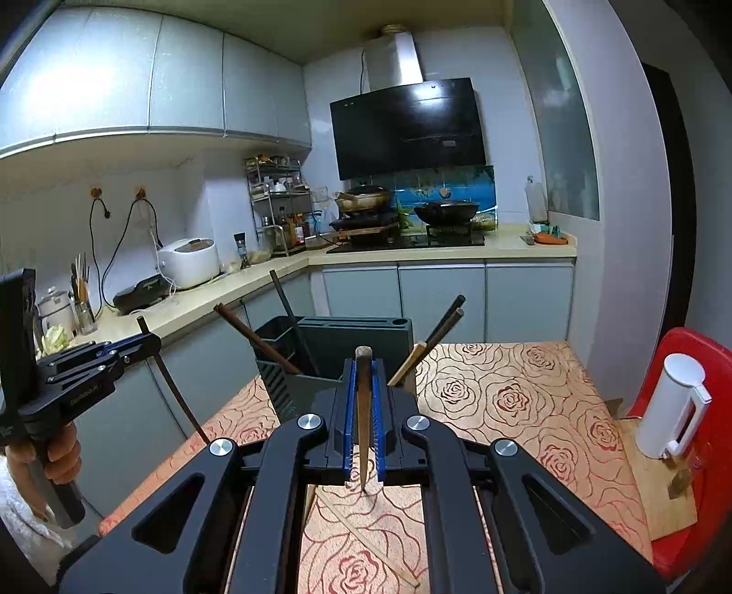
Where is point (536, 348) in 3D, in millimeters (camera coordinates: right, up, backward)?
(354, -100, -493)

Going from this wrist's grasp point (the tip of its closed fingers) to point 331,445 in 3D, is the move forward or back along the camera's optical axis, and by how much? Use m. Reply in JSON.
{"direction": "back", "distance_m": 0.062}

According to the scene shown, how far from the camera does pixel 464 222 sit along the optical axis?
48.94 inches

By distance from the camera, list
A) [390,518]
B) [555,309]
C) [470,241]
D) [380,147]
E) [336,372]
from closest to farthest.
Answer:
[390,518] < [336,372] < [555,309] < [470,241] < [380,147]

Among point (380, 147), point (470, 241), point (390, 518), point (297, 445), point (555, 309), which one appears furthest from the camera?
point (380, 147)

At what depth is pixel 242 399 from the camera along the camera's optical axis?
1.584 ft

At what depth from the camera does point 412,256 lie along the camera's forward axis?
1130mm

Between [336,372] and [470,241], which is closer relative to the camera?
[336,372]

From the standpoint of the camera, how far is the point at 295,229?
1.59 meters

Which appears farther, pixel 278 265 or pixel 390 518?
pixel 278 265

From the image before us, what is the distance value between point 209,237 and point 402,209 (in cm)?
109.8

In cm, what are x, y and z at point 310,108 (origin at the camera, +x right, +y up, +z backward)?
(-35.8, 130.4, -156.8)

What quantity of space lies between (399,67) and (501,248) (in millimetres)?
1226

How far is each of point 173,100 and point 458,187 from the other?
1507 millimetres

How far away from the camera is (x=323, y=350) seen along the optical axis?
367 millimetres

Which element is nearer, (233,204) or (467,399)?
(467,399)

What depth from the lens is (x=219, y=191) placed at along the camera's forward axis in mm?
1239

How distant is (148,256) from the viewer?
3.648 ft

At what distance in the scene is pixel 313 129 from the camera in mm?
1623

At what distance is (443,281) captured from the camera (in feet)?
3.65

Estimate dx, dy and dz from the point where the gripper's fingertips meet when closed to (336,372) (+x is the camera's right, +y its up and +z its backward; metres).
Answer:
(-0.037, -0.062, -0.245)

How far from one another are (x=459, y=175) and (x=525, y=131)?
0.50 m

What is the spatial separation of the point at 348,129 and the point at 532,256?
47.88 inches

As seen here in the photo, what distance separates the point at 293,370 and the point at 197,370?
0.61m

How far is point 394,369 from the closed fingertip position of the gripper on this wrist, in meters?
0.22

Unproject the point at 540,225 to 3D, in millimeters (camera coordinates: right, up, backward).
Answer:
(927, 394, -1235)

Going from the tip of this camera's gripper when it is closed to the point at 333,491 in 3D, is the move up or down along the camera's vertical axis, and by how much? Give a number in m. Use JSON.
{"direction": "down", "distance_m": 0.194}
